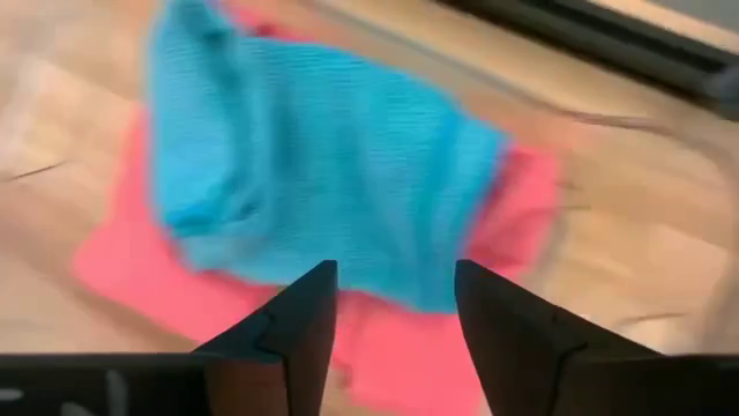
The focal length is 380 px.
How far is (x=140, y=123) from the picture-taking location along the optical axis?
0.25m

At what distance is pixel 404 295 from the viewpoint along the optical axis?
7.14 inches

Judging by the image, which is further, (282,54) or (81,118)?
(81,118)

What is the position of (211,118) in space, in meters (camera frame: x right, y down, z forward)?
(-0.071, -0.042, 0.169)

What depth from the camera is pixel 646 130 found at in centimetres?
20.1

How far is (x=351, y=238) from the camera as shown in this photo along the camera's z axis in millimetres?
175

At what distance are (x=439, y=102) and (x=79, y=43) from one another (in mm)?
265

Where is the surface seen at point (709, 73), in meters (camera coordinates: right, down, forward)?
(0.164, -0.066, 0.178)

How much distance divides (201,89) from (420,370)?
0.18 metres

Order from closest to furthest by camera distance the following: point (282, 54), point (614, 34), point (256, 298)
point (282, 54) → point (614, 34) → point (256, 298)

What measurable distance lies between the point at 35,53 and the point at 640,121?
0.40 metres

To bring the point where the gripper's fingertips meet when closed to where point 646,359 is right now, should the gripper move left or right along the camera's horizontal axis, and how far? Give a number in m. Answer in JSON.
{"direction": "right", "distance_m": 0.024}

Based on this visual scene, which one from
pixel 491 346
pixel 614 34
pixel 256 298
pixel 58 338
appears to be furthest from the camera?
pixel 58 338

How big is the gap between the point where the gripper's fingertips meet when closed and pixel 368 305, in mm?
104

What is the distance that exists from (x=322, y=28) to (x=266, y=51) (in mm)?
87

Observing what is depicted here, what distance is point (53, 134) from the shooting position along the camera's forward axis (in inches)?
10.48

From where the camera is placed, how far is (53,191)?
0.27 metres

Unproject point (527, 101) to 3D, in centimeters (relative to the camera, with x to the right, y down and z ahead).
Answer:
(9.0, -6.2, 21.1)

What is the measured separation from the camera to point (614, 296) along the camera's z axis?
203 mm

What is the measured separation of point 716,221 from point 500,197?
11.4cm

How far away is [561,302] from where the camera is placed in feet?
0.68

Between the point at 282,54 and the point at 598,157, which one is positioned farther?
the point at 598,157

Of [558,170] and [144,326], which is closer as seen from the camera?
[558,170]

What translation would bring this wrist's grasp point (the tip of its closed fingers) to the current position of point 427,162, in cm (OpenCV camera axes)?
(1.6, -4.0, 5.8)

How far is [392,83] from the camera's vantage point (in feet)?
0.53

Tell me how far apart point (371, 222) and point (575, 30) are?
0.484 ft

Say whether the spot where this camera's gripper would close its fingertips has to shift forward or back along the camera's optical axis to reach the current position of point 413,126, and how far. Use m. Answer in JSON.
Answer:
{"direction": "forward", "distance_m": 0.056}
